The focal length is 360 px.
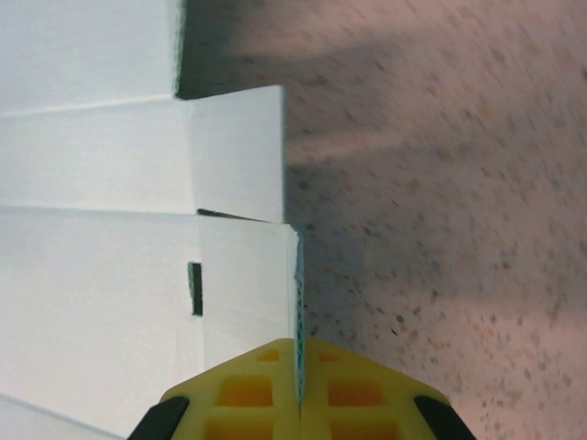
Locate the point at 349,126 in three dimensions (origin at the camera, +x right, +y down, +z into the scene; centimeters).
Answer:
(2.3, -4.0, 14.7)

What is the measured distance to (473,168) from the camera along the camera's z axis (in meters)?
0.14

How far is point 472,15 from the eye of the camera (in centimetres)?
13.6

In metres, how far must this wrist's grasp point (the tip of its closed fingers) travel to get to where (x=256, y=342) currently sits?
0.04

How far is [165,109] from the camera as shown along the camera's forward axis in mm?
138

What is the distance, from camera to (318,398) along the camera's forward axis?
0.209ft

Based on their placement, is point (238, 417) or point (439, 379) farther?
point (439, 379)

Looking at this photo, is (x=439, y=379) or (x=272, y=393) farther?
(x=439, y=379)

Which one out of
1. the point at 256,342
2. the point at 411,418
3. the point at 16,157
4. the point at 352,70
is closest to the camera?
the point at 411,418

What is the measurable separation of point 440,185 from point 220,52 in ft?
0.37

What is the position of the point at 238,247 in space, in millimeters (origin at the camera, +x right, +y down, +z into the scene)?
(-20, 9, 128)

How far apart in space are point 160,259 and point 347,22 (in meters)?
0.12

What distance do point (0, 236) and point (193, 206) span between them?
11.9 centimetres

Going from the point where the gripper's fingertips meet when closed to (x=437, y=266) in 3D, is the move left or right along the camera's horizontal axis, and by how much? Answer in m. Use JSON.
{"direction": "right", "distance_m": 0.053}

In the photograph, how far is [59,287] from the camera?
167 mm

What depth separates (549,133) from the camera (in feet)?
0.42

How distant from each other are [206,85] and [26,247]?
4.65 inches

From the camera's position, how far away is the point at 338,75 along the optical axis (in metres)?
0.15

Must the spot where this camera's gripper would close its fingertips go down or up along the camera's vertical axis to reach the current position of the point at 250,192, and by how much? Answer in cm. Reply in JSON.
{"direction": "up", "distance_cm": 4.5}

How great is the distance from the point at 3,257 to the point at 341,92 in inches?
7.24

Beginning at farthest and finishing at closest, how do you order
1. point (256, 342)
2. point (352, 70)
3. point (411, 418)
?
point (352, 70) → point (256, 342) → point (411, 418)

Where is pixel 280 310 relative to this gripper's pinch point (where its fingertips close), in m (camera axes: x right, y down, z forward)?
(-0.006, -0.005, 0.029)

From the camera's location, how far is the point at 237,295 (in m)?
0.13

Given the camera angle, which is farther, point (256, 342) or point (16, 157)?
point (16, 157)

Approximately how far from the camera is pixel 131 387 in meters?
0.16

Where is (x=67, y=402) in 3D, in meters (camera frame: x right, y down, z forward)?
(-0.110, 0.087, 0.172)

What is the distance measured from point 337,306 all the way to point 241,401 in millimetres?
78
